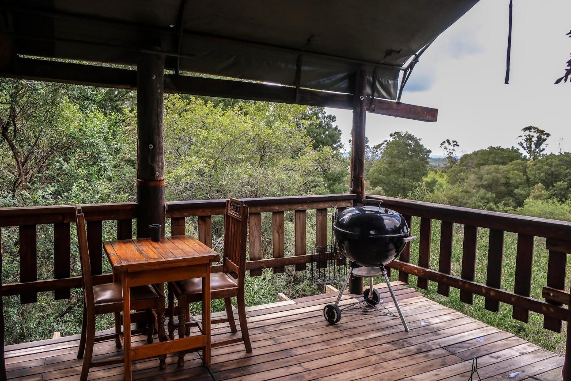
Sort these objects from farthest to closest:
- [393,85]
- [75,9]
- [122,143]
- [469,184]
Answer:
[469,184], [122,143], [393,85], [75,9]

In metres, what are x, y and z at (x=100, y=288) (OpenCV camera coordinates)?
(-1.15, 0.61, 2.24)

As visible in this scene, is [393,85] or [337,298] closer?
[337,298]

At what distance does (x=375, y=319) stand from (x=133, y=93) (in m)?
9.49

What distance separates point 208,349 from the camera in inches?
88.1

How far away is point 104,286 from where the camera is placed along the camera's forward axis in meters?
2.28

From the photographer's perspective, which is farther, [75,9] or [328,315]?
[328,315]

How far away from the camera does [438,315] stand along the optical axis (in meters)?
3.14

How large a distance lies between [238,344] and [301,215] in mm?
1350

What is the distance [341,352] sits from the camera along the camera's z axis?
2.49 m

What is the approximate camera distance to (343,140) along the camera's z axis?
13.5 meters

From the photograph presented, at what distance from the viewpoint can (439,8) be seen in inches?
117

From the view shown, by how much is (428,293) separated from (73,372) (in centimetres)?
905

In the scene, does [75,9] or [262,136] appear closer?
[75,9]

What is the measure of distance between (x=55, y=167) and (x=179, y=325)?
5.93 metres

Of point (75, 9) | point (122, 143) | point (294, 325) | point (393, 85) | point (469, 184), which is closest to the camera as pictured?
point (75, 9)

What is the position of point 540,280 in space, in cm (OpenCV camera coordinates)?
(573, 202, 813)

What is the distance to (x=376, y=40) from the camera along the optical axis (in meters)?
3.26

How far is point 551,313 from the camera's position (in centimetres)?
249

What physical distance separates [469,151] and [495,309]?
38.9ft

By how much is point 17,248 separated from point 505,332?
274 inches

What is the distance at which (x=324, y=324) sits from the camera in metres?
2.94

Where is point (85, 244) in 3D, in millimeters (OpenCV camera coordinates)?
(-1094, 297, 1977)
